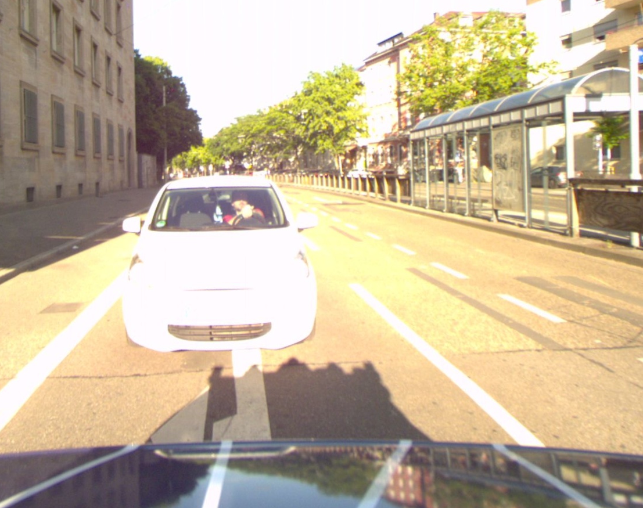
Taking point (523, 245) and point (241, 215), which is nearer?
point (241, 215)

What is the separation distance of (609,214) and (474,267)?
8.02 ft

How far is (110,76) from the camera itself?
99.6 feet

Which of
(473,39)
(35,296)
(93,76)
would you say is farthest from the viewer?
(473,39)

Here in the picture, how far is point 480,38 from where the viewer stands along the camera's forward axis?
4698cm

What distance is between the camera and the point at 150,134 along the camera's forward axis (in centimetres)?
4800

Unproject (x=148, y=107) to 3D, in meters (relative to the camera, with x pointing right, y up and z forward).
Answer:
(-17.14, 14.31, 48.19)

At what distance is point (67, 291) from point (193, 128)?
5375 centimetres

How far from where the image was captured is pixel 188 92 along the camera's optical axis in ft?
192

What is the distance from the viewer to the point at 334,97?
62980 millimetres

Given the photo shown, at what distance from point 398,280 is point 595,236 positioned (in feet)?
18.4

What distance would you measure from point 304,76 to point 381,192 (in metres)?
47.7

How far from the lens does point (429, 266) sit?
902cm

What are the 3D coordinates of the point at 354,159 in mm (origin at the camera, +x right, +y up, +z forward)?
(3976, 13485, 75473)

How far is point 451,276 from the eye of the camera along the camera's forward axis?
27.1 ft

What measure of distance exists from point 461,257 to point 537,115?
3.60 metres

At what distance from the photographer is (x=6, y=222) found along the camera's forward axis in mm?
14424

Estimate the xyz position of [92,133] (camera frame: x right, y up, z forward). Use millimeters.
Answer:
(-12280, 6339, 25853)

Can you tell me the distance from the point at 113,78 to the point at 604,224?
2922 cm

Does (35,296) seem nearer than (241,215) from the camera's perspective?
No

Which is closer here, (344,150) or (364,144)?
(344,150)

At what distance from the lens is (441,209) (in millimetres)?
17926

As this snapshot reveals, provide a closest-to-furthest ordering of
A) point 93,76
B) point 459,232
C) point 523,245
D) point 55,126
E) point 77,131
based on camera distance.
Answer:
point 523,245 → point 459,232 → point 55,126 → point 77,131 → point 93,76
